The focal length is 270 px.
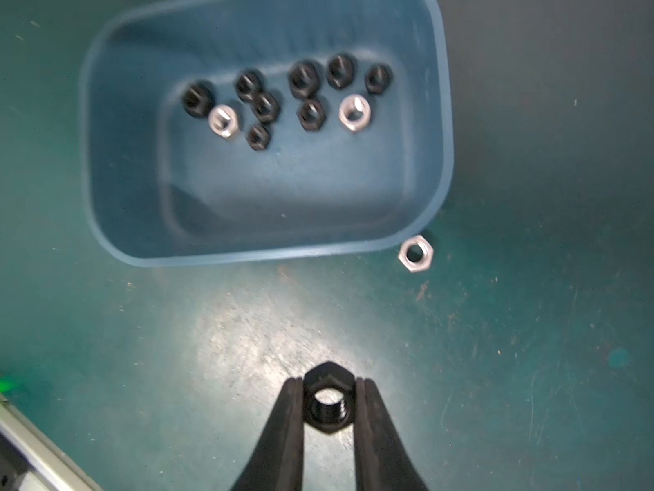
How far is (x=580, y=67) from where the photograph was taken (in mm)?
208

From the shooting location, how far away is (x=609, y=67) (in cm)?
20.5

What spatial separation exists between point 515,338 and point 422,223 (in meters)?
0.127

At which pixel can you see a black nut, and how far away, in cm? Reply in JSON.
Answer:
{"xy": [327, 371], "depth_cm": 9.1}

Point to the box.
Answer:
[262,255]

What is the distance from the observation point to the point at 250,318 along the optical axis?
24.1cm

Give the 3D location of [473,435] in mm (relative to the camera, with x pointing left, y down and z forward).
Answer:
(-111, 135, 214)

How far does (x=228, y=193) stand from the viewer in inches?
9.55

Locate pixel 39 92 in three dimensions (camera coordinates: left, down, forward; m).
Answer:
(0.301, -0.148, 0.277)

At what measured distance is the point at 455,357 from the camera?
0.217 m

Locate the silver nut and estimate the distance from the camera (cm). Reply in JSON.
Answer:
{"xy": [415, 265], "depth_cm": 21.2}

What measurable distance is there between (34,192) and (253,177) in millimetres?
240

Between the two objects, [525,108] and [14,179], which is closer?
[525,108]

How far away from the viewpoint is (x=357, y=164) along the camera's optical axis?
9.02 inches

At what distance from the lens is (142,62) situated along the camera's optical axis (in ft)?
0.698

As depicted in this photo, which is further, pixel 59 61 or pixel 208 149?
pixel 59 61

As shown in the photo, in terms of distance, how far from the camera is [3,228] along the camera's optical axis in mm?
280

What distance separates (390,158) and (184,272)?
8.09 inches

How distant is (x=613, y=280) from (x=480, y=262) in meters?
0.090

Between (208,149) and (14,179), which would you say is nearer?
(208,149)
